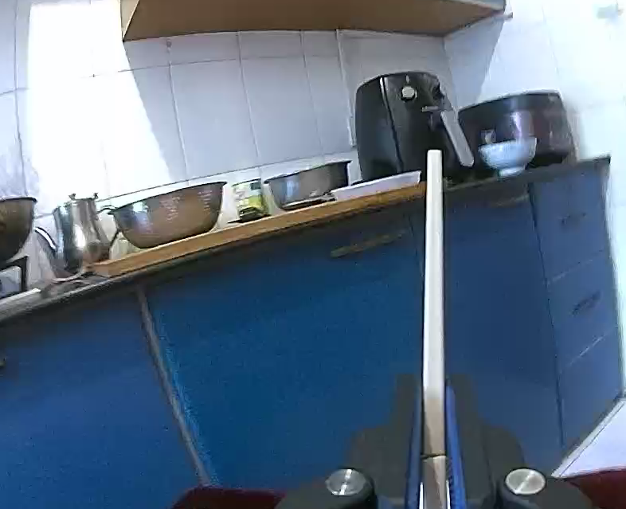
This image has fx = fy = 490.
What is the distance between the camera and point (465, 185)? The depth is 35.0 inches.
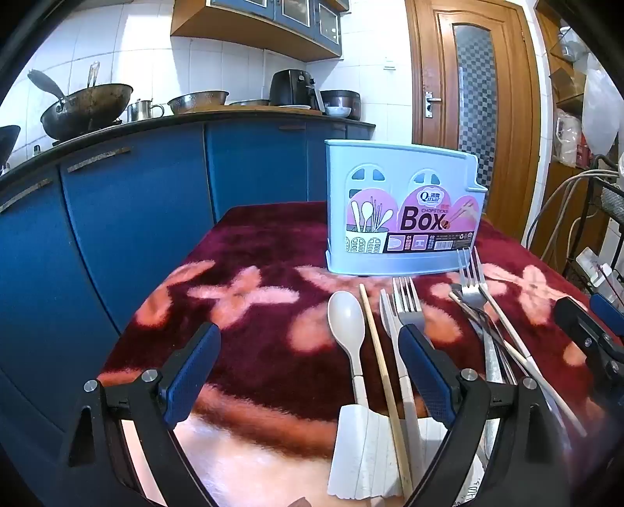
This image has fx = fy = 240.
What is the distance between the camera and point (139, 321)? The depth is 6.5 inches.
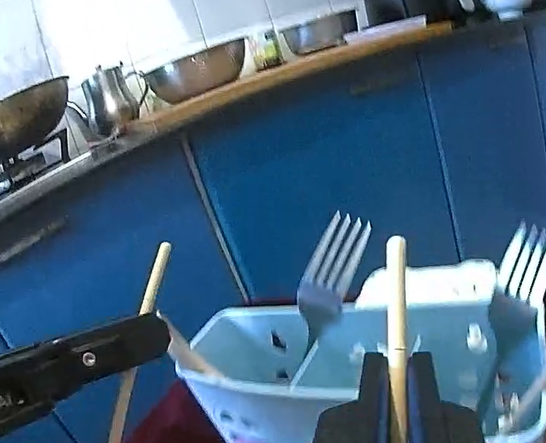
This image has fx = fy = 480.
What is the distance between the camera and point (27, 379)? The depth is 5.0 inches.
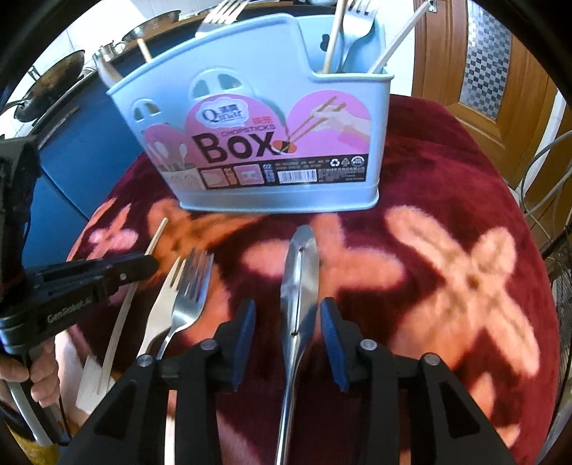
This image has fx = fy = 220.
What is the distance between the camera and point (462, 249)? The depth is 5.0 inches.
